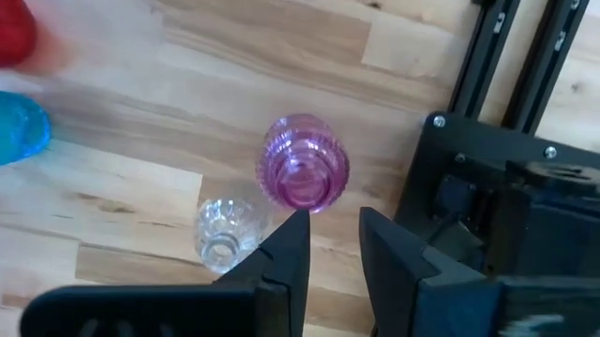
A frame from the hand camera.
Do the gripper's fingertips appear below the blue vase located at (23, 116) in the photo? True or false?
true
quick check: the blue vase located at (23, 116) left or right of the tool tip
left
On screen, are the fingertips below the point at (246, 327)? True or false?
false
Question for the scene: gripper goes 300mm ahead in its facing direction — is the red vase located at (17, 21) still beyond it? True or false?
false
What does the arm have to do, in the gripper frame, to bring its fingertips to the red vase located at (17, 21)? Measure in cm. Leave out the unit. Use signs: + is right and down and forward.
-23.3, -8.0, 16.1
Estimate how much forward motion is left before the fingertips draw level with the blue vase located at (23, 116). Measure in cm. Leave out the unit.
14.3
